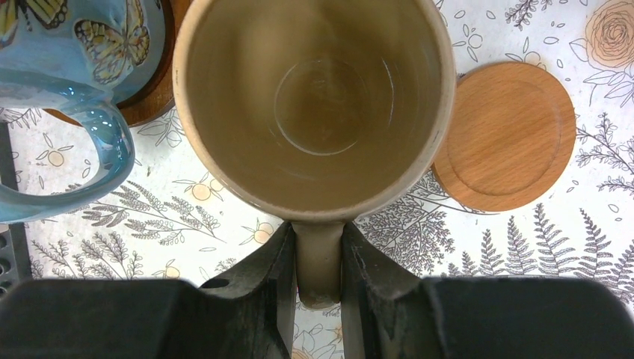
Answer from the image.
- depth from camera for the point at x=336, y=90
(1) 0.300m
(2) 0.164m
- 2
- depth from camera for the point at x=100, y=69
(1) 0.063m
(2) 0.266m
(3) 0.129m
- 3
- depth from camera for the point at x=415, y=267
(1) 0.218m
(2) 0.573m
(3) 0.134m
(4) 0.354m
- 1
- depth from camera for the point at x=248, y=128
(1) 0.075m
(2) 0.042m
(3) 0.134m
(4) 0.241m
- 3
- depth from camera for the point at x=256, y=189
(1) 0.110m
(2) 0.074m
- 1
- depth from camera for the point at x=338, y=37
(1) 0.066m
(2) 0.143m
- 2
